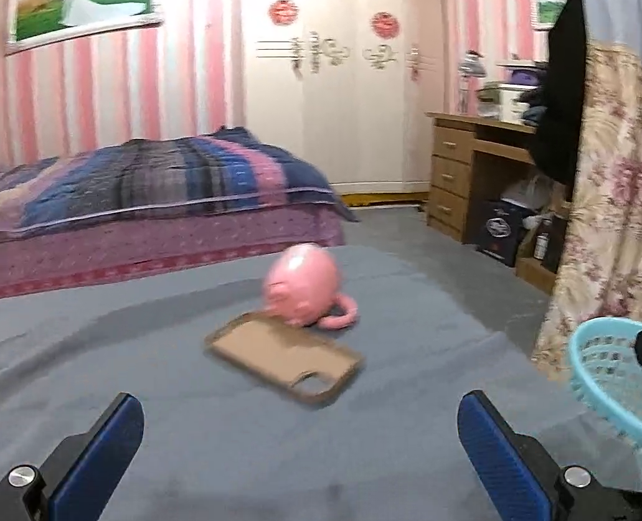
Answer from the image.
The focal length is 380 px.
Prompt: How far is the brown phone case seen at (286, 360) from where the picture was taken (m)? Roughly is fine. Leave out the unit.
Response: 0.4

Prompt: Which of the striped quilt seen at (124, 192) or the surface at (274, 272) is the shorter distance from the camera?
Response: surface at (274, 272)

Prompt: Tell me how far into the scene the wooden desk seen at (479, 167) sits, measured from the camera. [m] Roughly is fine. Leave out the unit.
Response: 2.0

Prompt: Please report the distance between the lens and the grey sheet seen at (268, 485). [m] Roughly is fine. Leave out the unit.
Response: 0.2

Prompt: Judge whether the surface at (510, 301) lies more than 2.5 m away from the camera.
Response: no

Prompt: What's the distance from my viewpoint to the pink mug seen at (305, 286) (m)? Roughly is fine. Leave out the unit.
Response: 0.4

